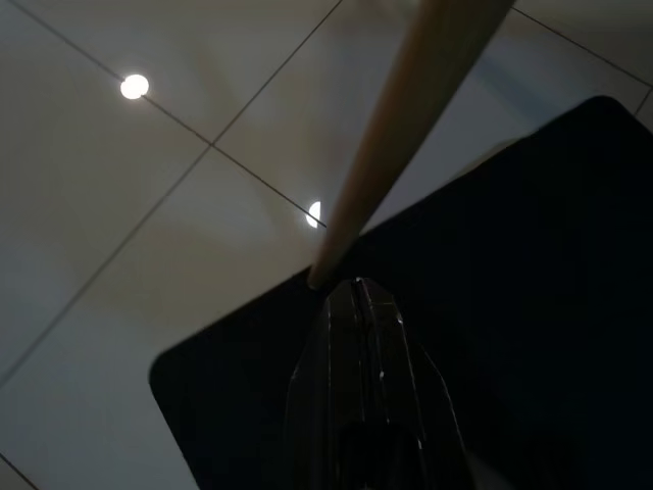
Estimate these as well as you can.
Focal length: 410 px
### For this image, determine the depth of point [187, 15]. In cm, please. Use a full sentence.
Point [187, 15] has a depth from the camera of 83.6 cm.

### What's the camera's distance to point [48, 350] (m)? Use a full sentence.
Relative to the camera, point [48, 350] sits at a depth of 0.647 m.

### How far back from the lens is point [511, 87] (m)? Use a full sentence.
The z-distance from the camera to point [511, 87] is 0.822 m.

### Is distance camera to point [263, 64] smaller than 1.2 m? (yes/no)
yes

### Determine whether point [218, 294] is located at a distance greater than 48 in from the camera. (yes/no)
no

